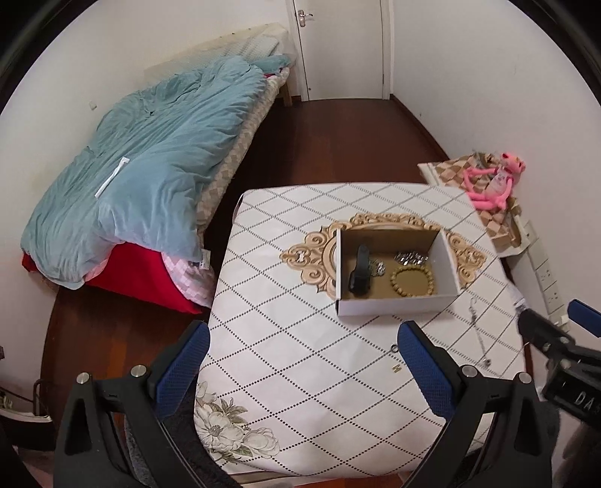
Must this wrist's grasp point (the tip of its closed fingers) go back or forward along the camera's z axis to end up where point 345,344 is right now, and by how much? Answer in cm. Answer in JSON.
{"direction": "forward", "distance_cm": 19.3}

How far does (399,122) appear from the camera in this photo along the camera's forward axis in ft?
5.232

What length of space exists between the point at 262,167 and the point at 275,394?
1.342m

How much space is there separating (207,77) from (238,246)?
5.340 ft

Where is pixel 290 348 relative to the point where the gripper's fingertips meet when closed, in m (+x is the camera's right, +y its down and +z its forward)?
(-0.016, 0.107, 0.199)

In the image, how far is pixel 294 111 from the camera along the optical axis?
188.9 centimetres

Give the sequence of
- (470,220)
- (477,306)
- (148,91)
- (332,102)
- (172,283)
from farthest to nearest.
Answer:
(332,102)
(148,91)
(172,283)
(470,220)
(477,306)

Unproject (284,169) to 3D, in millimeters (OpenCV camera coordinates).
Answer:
(-108, -516, 1329)

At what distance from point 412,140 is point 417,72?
597mm

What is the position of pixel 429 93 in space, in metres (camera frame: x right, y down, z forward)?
(0.889, -1.129, 1.128)

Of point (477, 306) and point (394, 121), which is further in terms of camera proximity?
point (394, 121)

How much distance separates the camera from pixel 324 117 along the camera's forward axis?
1736 millimetres

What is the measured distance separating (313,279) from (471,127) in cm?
117.1

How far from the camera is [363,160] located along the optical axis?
1304mm

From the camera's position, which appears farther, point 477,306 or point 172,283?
point 172,283

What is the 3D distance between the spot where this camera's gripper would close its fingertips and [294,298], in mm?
248

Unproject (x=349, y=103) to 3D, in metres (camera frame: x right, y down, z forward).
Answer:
(0.475, -1.518, 1.908)

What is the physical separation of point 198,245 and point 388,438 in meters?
0.510

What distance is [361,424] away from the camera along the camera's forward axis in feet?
0.821

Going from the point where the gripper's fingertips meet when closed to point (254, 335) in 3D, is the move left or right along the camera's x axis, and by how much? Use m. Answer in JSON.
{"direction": "left", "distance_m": 0.075}

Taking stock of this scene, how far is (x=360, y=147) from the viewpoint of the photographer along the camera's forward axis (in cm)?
139.1

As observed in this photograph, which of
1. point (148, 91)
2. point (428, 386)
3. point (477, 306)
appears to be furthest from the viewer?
point (148, 91)

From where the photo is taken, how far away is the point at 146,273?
52.6cm

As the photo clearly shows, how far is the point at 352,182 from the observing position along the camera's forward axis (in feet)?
3.918

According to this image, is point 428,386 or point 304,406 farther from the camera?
point 304,406

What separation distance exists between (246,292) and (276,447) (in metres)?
0.263

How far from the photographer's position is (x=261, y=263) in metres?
0.423
